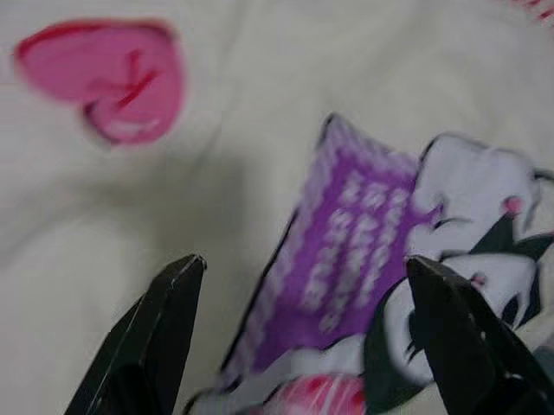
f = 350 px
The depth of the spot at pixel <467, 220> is twenty centimetres.
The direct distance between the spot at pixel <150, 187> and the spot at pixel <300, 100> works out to nine centimetres.
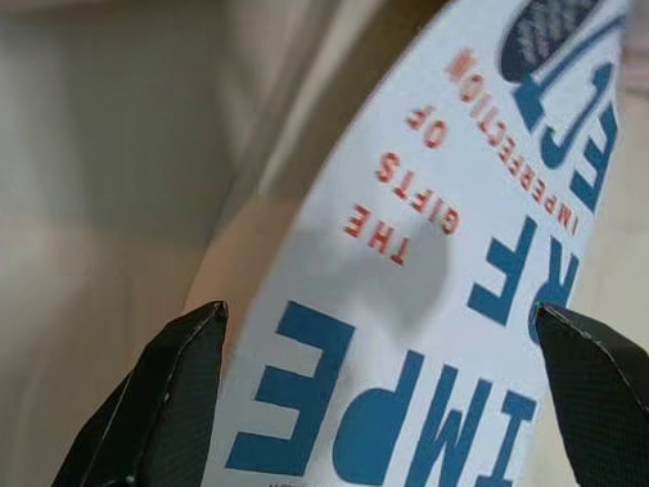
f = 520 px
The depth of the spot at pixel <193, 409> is nine centimetres.
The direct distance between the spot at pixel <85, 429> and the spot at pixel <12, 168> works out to ten centimetres.
